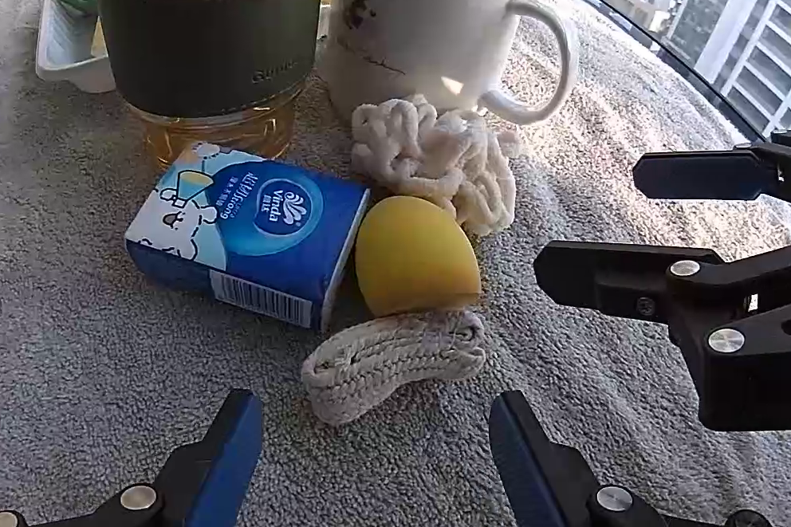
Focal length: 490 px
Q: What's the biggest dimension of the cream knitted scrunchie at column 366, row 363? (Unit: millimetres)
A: 56
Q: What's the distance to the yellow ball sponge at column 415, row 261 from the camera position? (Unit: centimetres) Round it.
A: 15
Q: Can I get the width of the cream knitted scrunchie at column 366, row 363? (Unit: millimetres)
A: 21
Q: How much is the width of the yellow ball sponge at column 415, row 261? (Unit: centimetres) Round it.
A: 4
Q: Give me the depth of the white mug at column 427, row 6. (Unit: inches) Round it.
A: 7
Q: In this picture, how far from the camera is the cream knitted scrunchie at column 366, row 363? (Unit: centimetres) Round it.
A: 14
